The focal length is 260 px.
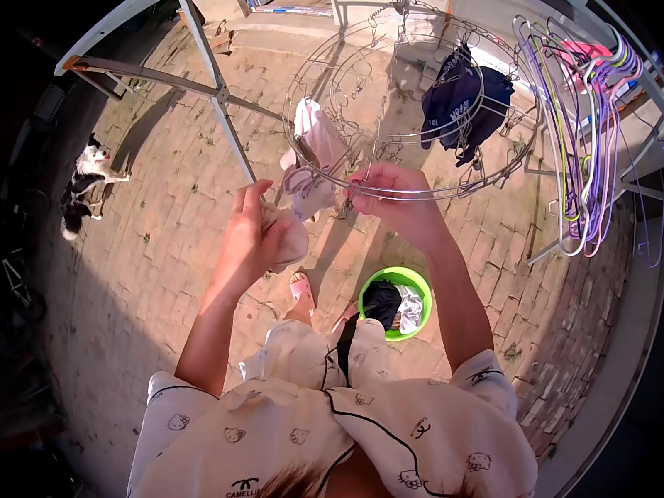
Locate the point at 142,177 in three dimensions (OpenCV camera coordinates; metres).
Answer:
(-1.510, -0.575, 1.559)

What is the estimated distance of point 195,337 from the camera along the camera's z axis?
0.263 m

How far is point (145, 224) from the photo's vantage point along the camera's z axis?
1.508 m

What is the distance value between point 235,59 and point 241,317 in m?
1.941

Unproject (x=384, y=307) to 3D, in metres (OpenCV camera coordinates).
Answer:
(0.258, 0.287, 1.209)

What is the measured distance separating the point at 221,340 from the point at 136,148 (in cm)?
223.9

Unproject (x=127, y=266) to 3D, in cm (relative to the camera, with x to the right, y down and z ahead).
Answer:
(-156.5, 13.8, 148.8)

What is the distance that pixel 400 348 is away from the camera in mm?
1261

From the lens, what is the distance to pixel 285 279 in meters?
1.389

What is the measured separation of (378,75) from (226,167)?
3.868 ft

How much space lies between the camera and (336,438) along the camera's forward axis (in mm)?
188

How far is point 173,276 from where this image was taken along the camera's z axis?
1.513 m

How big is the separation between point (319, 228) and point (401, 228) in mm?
1092

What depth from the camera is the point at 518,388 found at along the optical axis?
1099 millimetres

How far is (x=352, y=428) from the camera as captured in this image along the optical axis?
7.43 inches

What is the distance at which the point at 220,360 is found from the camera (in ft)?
0.932

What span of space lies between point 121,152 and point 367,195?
97.60 inches
